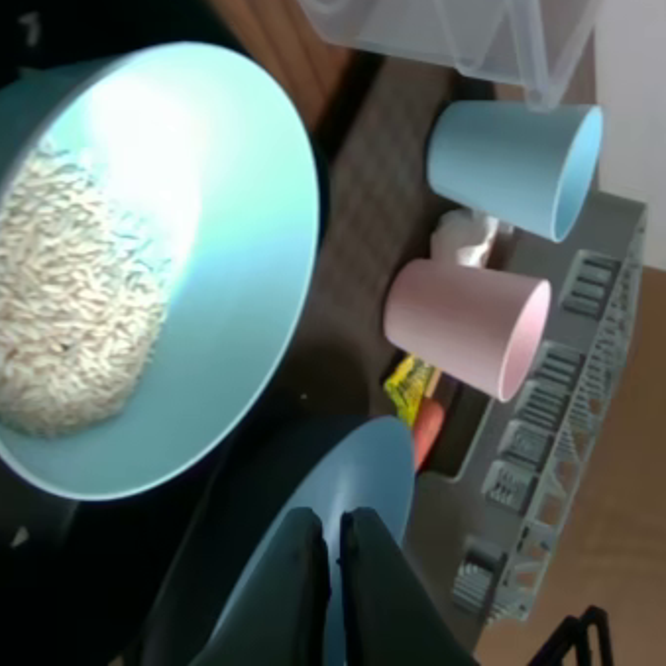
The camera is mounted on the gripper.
Input: The white rice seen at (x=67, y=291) is the goal: which vertical direction on screen gets the light-blue cup seen at (x=513, y=156) there?
Output: Down
Input: The light-blue cup seen at (x=513, y=156) is where the bowl seen at (x=177, y=109) needs to go. Does it have to move closer to the camera or farther from the camera?
Output: Farther
Input: From the viewpoint of the camera, is the white rice to the right or left of the light-blue cup seen at (x=513, y=156)?
Output: Left
